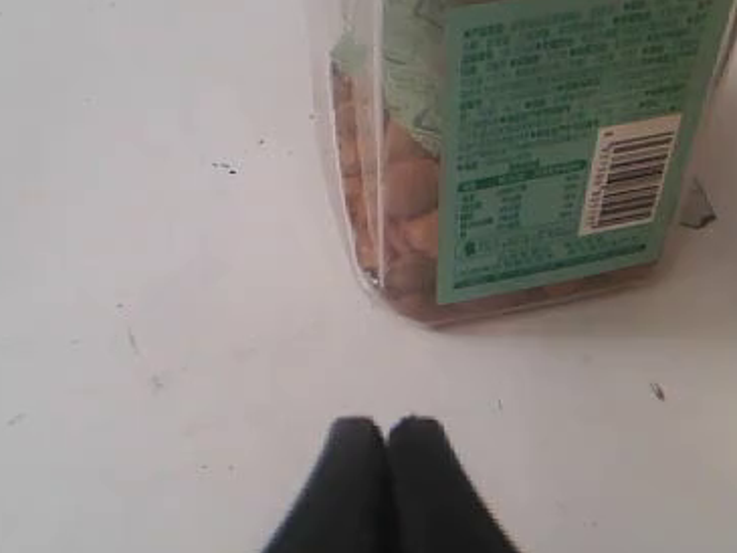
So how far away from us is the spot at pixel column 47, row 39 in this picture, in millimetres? 362 millimetres
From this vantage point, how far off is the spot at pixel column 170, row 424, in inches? 10.1 inches
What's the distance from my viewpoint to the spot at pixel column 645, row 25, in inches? 7.9 inches
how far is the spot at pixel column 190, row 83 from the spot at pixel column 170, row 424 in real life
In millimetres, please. 138 millimetres
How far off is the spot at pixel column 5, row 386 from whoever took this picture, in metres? 0.264 metres
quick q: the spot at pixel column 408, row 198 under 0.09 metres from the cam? no
